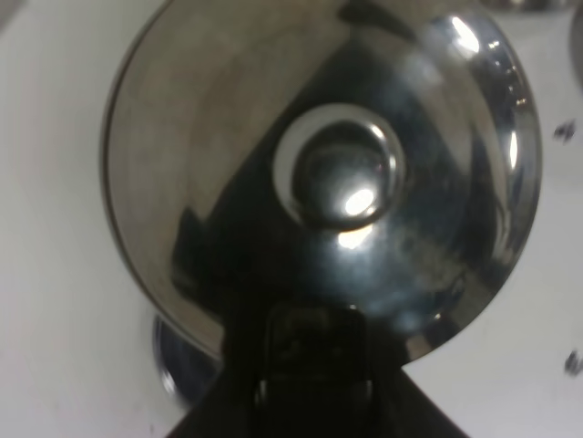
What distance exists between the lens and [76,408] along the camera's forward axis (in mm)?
288

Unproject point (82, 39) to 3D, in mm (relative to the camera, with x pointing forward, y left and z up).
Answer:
(308, 118, 101)

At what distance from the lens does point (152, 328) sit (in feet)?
0.939

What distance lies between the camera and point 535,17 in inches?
10.86

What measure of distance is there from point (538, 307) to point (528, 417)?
1.99 inches

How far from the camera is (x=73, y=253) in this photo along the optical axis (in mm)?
298

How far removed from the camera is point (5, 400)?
0.295 m

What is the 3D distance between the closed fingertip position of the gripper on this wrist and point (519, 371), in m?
0.174

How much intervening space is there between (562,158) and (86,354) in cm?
25.7

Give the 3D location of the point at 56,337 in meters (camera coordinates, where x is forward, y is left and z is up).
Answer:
(0.294, 0.127, -0.060)

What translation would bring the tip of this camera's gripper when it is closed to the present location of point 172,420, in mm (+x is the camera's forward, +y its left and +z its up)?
(155, 66, -69)

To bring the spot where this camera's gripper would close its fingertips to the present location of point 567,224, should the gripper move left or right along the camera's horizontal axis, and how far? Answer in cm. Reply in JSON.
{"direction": "right", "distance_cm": 12.5}

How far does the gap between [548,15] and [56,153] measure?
0.872 ft

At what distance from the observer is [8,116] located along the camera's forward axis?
12.26 inches

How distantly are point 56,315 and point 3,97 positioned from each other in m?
0.126

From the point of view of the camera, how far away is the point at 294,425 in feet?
0.281

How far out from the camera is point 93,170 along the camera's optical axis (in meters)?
0.301

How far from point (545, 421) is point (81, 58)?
0.981ft

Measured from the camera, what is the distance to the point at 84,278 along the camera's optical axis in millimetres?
295

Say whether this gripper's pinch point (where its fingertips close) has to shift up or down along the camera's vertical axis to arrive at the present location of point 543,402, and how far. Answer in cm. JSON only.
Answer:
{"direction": "down", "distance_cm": 5.3}

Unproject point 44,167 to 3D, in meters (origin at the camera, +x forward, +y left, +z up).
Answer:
(0.306, 0.138, 0.030)

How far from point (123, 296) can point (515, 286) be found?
19.6 cm
